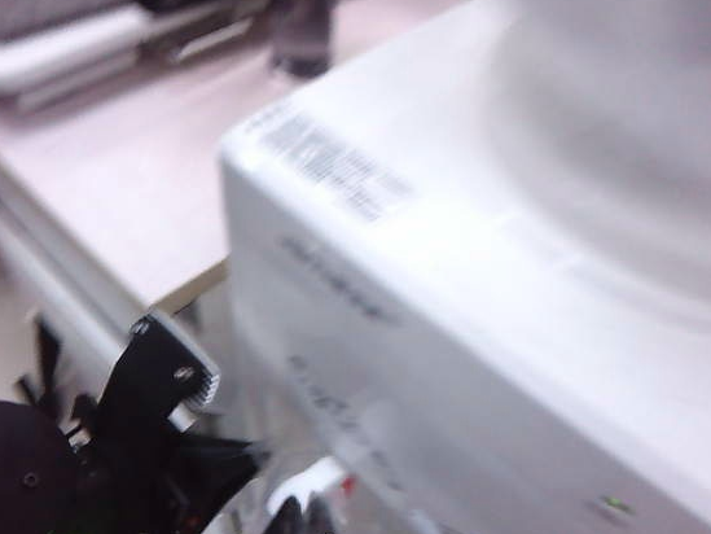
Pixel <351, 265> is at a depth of 21.9 cm.
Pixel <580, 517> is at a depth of 19.8 cm.
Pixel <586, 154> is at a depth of 21.8 cm.
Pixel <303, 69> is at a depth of 66.2 cm.
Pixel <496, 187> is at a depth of 23.4 cm.
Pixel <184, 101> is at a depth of 62.3 cm.
